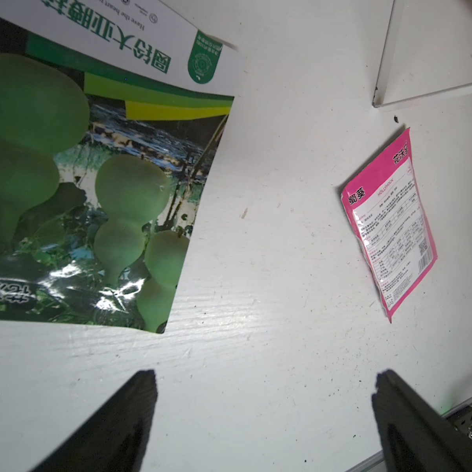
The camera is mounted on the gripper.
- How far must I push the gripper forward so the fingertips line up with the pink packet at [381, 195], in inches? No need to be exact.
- Approximately 7 in.
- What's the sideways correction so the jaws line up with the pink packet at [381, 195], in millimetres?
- 116 mm right to line up with the pink packet at [381, 195].
